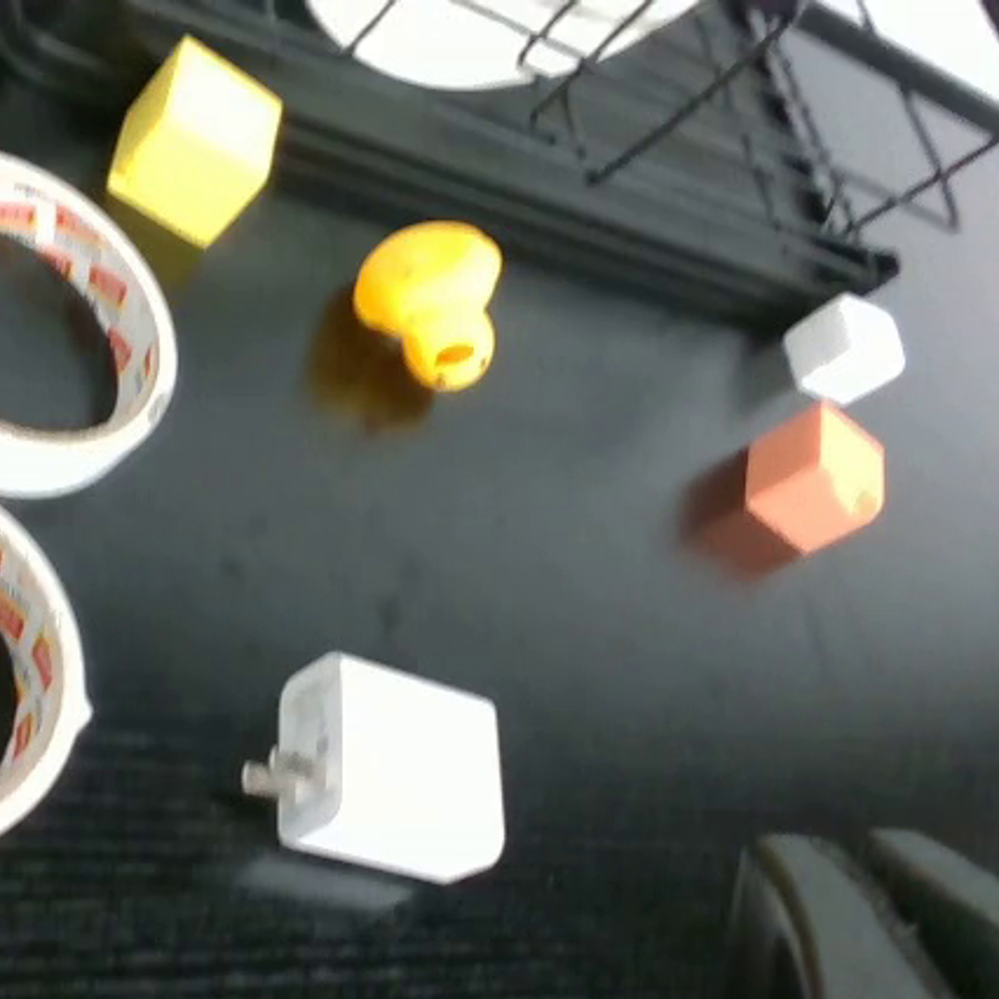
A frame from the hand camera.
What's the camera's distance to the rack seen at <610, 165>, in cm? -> 56.0 cm
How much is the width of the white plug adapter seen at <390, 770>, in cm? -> 6.1 cm
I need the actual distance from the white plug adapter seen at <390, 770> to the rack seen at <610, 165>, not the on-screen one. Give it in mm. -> 310 mm
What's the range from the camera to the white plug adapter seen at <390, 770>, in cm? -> 35.7 cm
